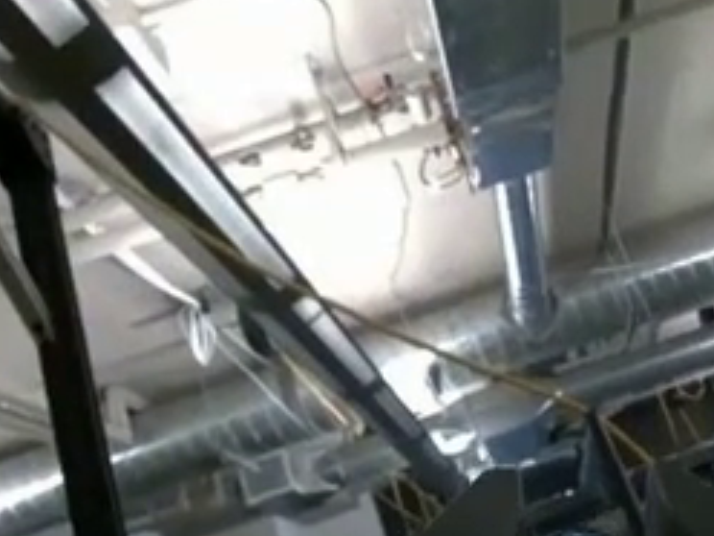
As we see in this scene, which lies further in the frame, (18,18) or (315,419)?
(315,419)

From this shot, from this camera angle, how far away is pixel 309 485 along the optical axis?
5.558 metres

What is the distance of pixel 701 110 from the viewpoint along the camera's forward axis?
3.870 m

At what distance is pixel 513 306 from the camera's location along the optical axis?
4.584 metres

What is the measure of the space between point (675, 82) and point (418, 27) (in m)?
1.228

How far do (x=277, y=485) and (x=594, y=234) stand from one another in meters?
2.374

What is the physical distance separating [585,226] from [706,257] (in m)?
0.671

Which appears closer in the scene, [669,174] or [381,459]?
[669,174]

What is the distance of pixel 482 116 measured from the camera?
2.846m

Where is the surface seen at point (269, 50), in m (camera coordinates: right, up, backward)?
(-0.249, 0.655, -2.989)

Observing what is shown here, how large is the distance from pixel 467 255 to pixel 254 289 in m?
1.803

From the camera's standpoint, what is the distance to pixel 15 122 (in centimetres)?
101.7

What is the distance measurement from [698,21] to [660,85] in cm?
36.5

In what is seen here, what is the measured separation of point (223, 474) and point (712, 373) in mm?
2933

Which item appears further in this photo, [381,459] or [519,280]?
[381,459]

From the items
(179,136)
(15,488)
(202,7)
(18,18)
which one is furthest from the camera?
(15,488)

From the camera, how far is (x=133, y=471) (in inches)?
199.40

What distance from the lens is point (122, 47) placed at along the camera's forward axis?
5.469 ft

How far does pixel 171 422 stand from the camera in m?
4.946

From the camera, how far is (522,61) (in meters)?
2.640

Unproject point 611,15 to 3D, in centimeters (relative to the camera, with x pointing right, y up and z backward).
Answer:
(89.1, 87.4, -322.0)

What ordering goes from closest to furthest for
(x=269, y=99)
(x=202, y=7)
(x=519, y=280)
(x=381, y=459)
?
(x=202, y=7), (x=269, y=99), (x=519, y=280), (x=381, y=459)

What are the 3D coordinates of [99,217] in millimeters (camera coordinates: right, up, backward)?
(-854, 162, -3391)
